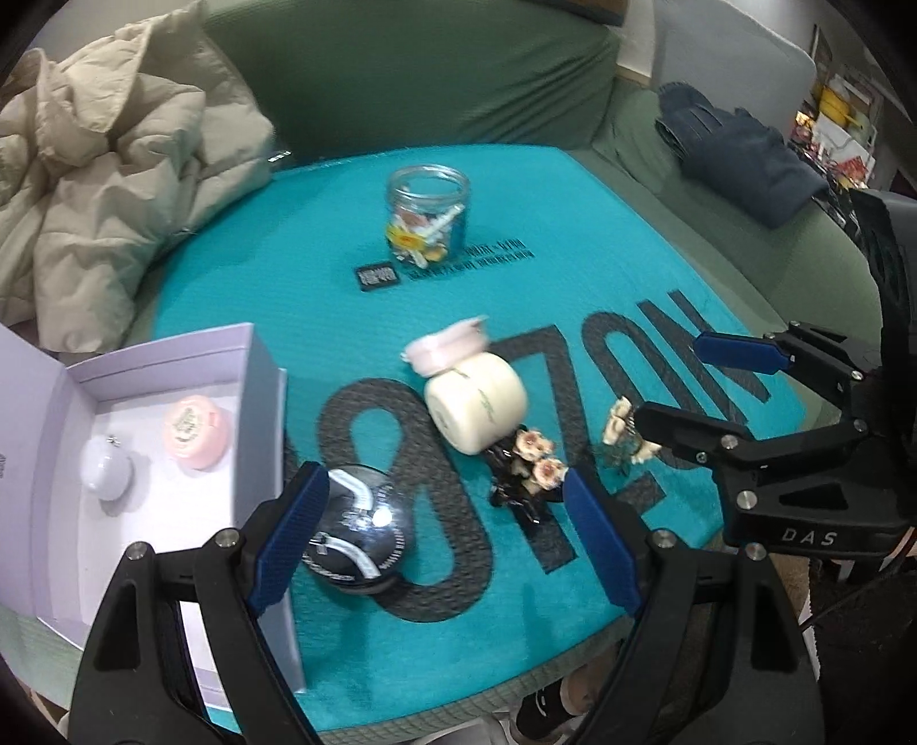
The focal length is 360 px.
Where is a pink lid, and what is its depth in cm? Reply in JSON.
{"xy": [447, 347], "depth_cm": 21.1}
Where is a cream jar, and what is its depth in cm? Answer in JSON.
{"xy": [479, 402], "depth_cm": 19.1}
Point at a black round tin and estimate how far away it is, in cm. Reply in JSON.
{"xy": [359, 539], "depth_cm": 15.1}
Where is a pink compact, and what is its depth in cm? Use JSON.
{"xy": [192, 427], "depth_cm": 18.4}
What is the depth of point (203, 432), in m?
0.184
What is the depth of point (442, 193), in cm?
29.6
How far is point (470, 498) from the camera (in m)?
0.209
